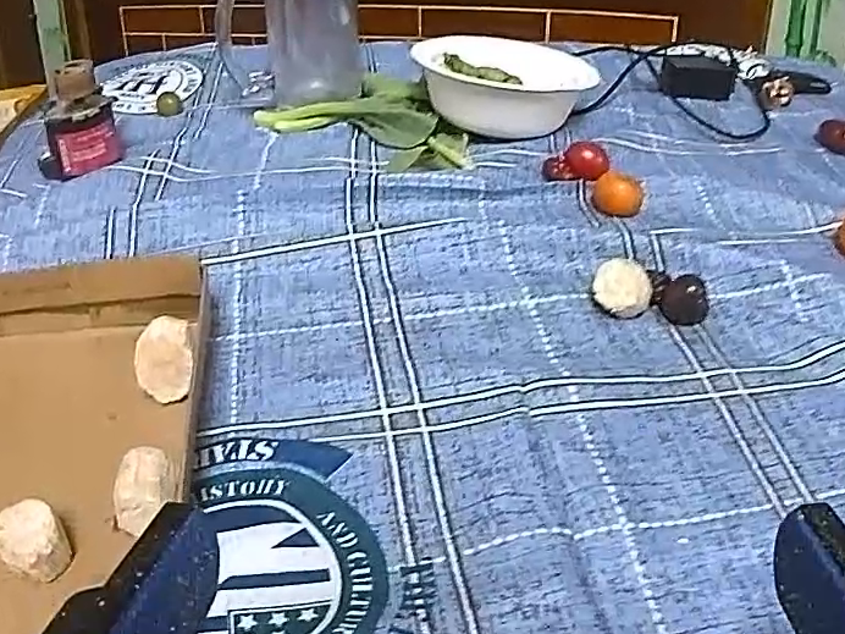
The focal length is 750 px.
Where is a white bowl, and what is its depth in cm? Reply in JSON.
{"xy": [531, 108], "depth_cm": 54.3}
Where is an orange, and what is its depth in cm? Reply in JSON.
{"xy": [619, 197], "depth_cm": 47.6}
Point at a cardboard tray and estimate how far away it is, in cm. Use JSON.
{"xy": [28, 356], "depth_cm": 33.8}
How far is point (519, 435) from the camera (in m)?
0.316
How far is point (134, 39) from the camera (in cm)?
118.9
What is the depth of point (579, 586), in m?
0.250
